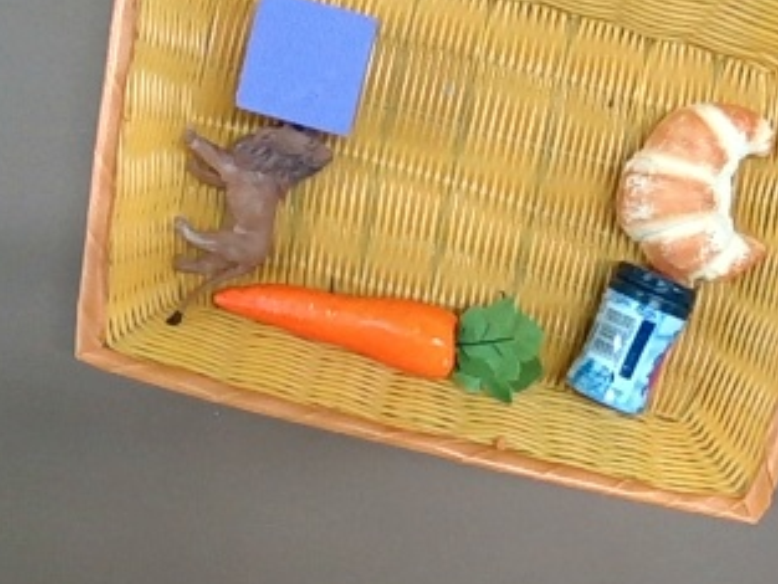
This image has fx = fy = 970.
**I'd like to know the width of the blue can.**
1.7 inches wide.

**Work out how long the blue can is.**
About 3.1 inches.

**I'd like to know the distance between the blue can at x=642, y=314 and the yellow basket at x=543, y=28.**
Roughly 6.7 inches.

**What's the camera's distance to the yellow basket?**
The depth is 21.2 inches.

